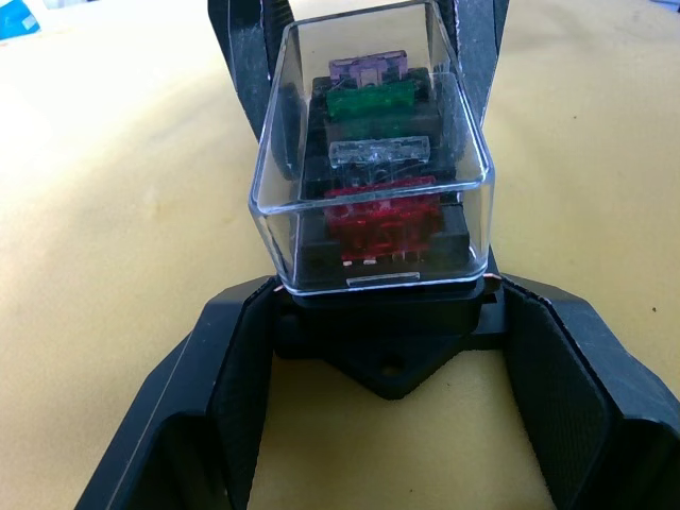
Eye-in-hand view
How much distance separates the camera from the surface at (x=487, y=389)?
A. 2 inches B. 4 inches
Answer:
B. 4 inches
How much distance separates the camera from the surface at (x=646, y=286)?
A. 16 inches B. 6 inches C. 4 inches D. 10 inches
Answer:
C. 4 inches
How much distance separates the camera from the fuse box at (x=383, y=250)?
A. 3 inches B. 1 inch
Answer:
A. 3 inches
How much distance separates the camera from the surface at (x=78, y=292)?
A. 3 inches B. 4 inches C. 5 inches
Answer:
C. 5 inches
How much distance separates the camera from the surface at (x=625, y=418)?
A. 2 inches B. 9 inches C. 4 inches
Answer:
A. 2 inches
